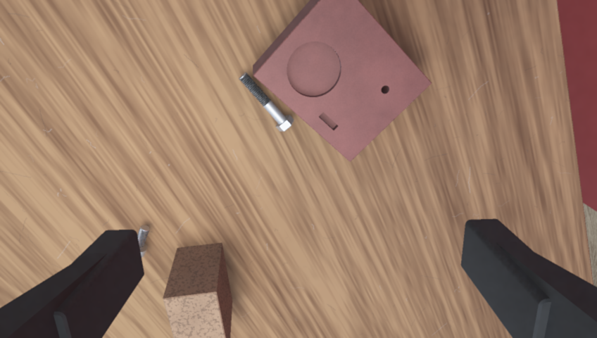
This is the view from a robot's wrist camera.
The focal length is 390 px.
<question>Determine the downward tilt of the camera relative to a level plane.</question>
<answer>64°</answer>
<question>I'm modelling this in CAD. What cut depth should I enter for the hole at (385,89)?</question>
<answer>1.1 centimetres</answer>
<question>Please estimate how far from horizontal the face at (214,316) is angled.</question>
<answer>0°</answer>
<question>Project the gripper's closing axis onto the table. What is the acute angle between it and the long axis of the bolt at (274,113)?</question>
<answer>53°</answer>
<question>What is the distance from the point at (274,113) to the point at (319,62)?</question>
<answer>5.5 centimetres</answer>
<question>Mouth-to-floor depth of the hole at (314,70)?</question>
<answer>0.4 centimetres</answer>
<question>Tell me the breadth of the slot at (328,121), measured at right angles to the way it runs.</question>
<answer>0.5 centimetres</answer>
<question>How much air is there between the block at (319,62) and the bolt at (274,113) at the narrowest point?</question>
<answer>0.6 centimetres</answer>
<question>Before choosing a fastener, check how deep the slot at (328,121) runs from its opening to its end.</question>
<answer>0.4 centimetres</answer>
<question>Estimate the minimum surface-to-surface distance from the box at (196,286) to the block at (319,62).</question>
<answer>13.6 centimetres</answer>
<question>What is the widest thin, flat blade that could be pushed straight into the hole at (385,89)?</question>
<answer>0.6 centimetres</answer>
